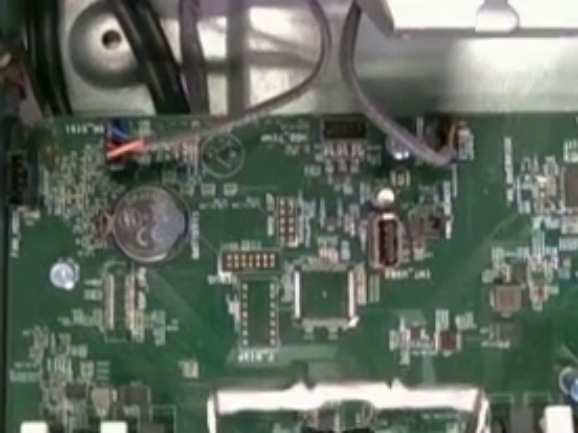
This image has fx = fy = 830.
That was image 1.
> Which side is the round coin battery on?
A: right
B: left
B
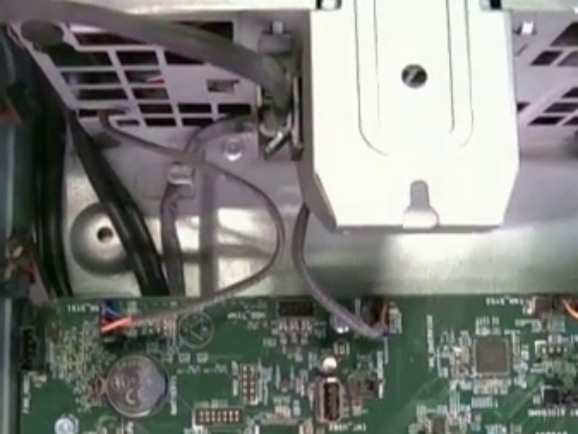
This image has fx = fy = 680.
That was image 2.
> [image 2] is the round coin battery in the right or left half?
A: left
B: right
A
